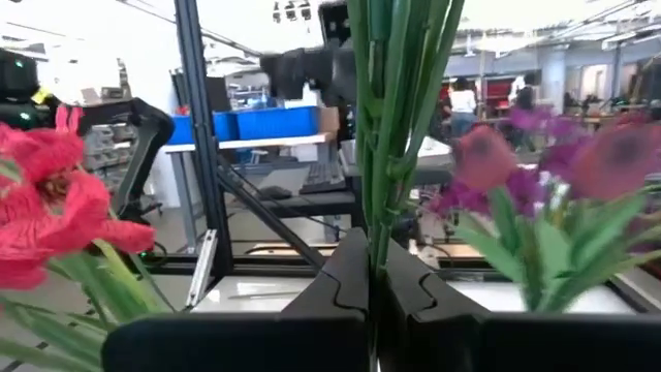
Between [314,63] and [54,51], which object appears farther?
[54,51]

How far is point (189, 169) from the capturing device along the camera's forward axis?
2.744 meters

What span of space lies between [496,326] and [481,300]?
0.612m

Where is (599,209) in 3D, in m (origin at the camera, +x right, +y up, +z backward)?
(0.200, -0.016, -0.248)

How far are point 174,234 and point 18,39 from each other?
255.8cm

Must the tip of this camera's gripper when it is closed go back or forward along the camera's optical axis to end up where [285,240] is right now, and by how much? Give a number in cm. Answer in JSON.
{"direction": "forward", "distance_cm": 57.3}

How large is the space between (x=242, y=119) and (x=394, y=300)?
239.3cm

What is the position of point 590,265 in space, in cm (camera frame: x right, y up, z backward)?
(19.7, -6.0, -25.4)

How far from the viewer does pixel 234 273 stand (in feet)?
2.362

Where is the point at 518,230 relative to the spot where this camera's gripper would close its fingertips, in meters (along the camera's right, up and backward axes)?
(0.143, -0.018, -0.166)

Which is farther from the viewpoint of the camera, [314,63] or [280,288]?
[280,288]

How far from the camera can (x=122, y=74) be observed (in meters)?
3.570

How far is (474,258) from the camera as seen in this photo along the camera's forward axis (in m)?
0.686

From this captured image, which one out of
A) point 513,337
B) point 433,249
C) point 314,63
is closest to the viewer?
point 513,337

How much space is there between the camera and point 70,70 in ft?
11.244

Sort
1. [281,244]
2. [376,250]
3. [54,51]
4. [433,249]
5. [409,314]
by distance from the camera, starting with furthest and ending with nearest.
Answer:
[54,51] → [281,244] → [433,249] → [376,250] → [409,314]

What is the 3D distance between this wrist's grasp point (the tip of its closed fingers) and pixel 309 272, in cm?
60.6

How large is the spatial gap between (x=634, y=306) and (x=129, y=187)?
39.62 inches

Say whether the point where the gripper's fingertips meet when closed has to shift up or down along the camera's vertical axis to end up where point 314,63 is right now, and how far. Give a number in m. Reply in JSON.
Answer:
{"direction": "up", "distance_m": 0.145}

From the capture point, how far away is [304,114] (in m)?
2.225

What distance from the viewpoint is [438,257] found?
0.689m

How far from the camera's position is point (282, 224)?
0.681 meters

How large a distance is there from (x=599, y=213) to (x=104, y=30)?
4453mm

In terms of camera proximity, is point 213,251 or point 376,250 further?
point 213,251

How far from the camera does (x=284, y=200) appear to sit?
1064 millimetres

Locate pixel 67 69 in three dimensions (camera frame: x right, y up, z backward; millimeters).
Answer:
(-2780, 1228, -3436)

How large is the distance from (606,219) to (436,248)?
18.80 inches
